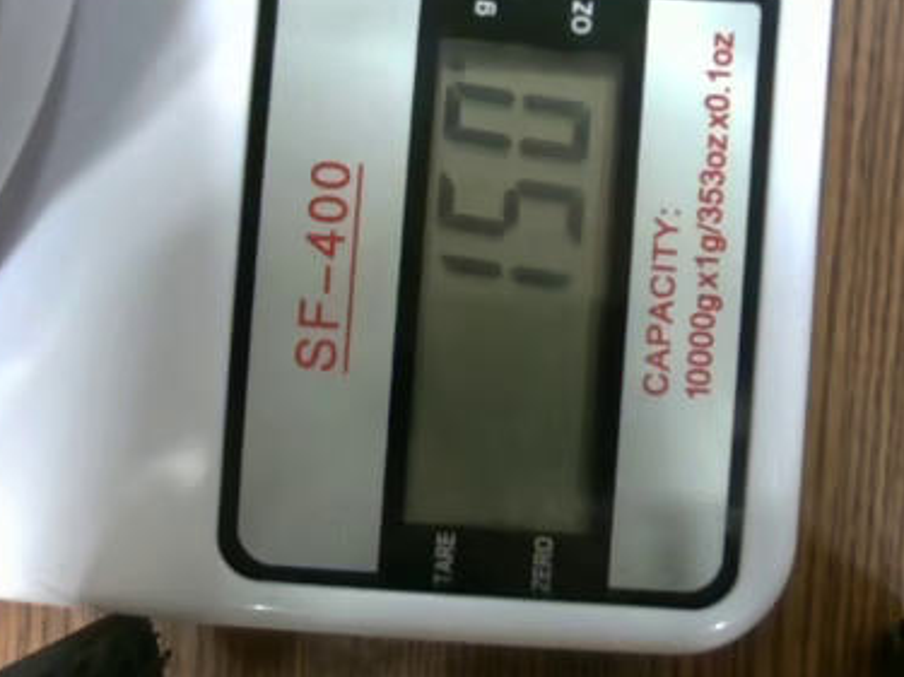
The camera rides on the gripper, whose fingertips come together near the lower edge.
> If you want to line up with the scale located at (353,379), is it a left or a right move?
That's left.
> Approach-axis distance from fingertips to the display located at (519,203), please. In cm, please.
1.3 cm ahead.
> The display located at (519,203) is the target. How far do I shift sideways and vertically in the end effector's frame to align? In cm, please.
Shift 0.2 cm to the left and 5.2 cm up.
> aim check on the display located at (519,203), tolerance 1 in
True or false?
False
